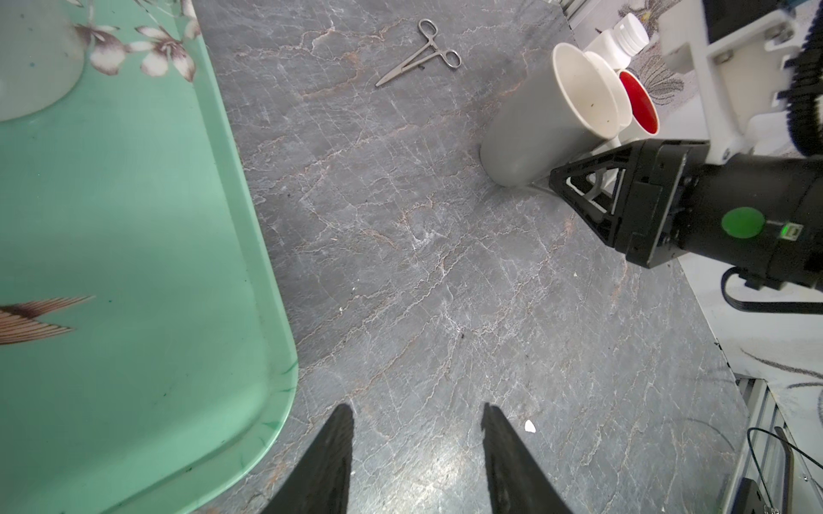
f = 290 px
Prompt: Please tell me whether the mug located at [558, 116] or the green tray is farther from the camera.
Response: the mug

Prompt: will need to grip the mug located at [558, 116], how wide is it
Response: 6.9 centimeters

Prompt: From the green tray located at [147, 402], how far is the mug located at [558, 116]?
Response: 28.9 centimeters

